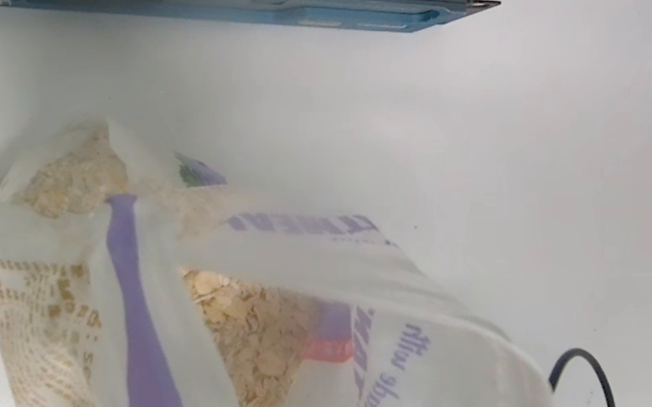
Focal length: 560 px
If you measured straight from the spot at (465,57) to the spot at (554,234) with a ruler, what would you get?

12.4 cm.

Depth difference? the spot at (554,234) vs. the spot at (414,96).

5.7 cm.

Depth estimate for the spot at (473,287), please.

37.1 cm.

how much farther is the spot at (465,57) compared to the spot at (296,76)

5.4 cm.

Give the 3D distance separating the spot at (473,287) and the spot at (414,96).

11.5 cm.

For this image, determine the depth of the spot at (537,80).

38.7 cm.

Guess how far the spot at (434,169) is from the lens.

35.3 cm.

